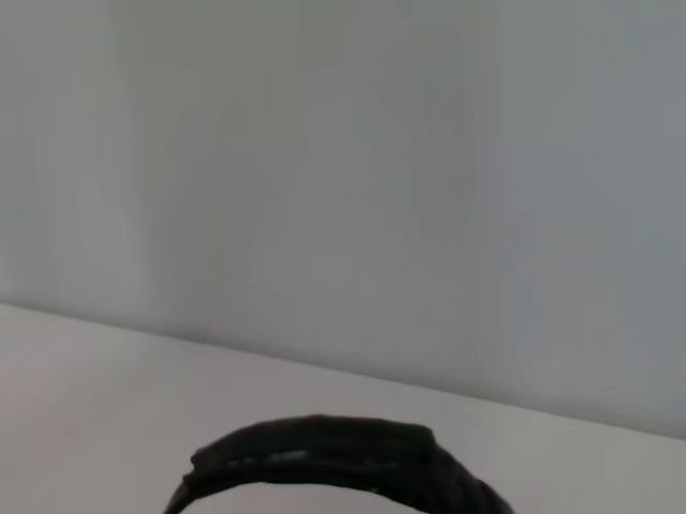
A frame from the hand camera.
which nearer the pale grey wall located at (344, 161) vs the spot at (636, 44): the spot at (636, 44)
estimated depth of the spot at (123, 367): 20.3 inches
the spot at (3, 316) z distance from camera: 24.5 inches
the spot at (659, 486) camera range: 14.3 inches
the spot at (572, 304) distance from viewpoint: 15.8 inches
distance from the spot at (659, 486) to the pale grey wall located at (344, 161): 10.5 inches
